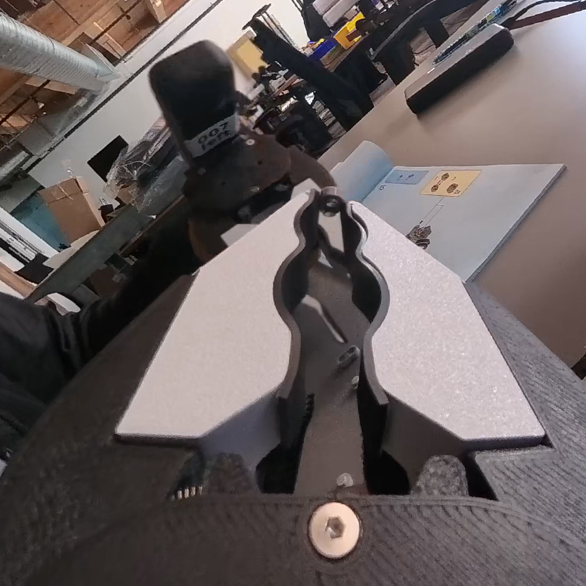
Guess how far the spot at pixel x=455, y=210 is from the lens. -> 28 centimeters
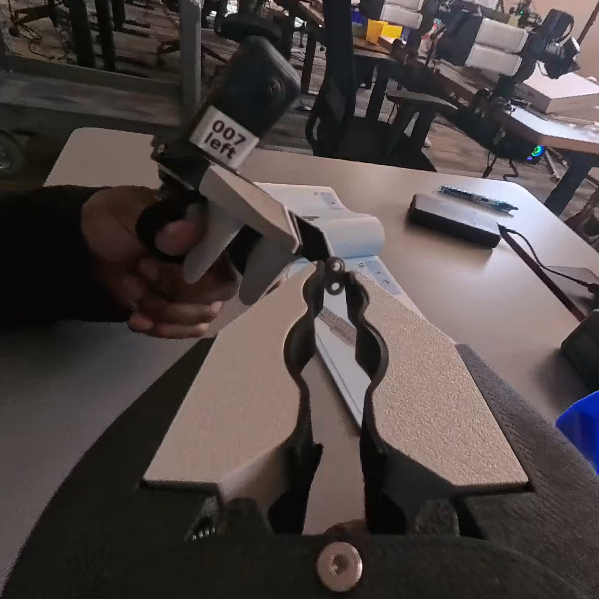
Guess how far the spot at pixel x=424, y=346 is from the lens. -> 9 centimeters
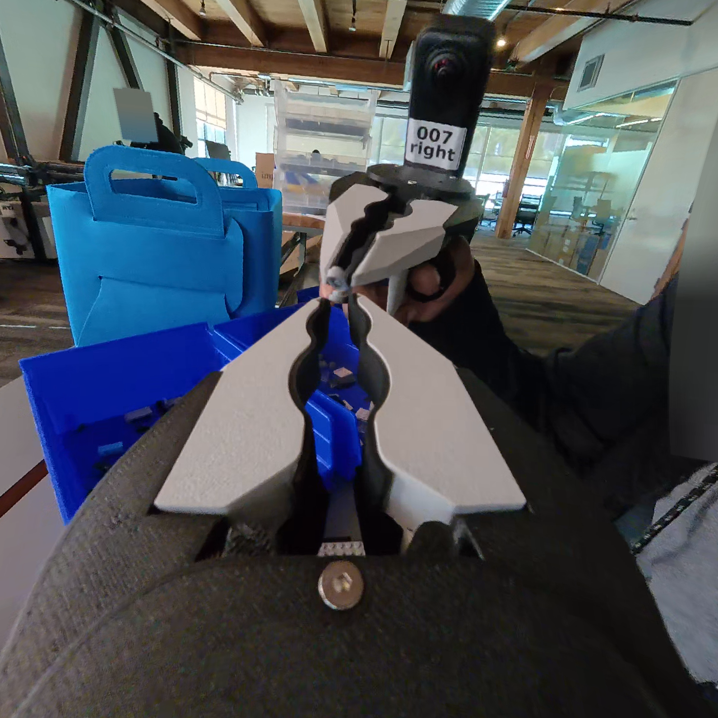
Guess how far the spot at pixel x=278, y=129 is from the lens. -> 148 centimeters
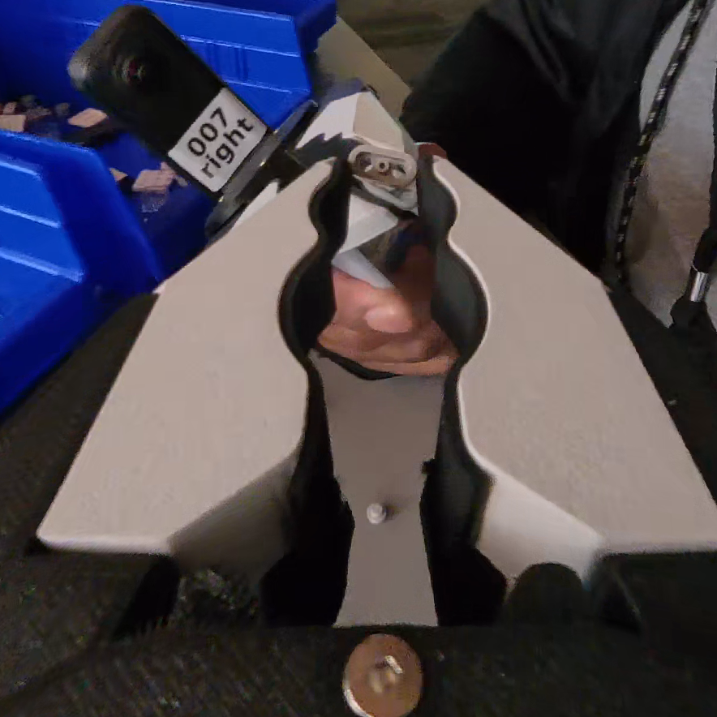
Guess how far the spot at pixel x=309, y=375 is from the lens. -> 8 centimeters
